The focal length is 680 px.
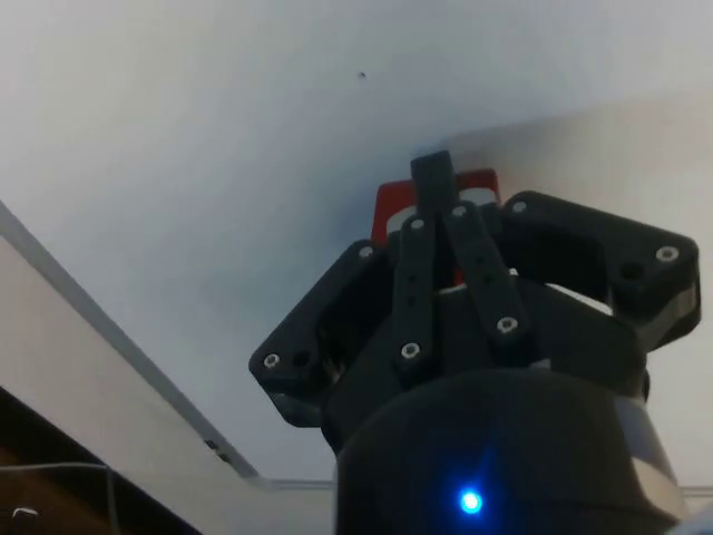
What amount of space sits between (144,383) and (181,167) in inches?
9.31

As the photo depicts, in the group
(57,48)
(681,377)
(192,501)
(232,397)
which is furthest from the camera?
(192,501)

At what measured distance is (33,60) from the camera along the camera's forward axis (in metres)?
0.265

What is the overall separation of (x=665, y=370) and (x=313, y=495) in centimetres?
34.8

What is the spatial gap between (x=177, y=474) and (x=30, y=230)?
1.113 ft

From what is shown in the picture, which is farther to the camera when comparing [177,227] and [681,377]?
[681,377]

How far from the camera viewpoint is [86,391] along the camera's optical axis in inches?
20.13

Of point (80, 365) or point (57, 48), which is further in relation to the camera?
point (80, 365)

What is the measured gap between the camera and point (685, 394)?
1.255 ft

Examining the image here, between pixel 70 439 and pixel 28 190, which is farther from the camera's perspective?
pixel 70 439

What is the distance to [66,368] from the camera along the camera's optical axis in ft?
1.590

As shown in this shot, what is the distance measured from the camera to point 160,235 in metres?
0.339

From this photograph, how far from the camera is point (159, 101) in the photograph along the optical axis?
0.271 meters

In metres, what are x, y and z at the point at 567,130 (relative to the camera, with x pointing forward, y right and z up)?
(0.252, 0.077, 0.055)

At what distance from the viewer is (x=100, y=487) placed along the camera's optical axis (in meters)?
0.874

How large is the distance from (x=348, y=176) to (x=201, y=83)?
0.227 ft

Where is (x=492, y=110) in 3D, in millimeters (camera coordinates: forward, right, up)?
(250, 49, 62)

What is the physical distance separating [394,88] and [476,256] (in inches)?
4.34

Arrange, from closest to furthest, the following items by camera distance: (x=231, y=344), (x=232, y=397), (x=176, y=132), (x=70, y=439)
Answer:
(x=176, y=132)
(x=231, y=344)
(x=232, y=397)
(x=70, y=439)

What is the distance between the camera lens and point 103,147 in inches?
11.66

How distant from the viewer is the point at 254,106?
0.869 ft

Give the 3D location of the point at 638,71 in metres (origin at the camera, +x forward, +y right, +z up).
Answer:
(0.229, 0.094, 0.070)

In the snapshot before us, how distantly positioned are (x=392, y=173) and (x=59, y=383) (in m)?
0.349
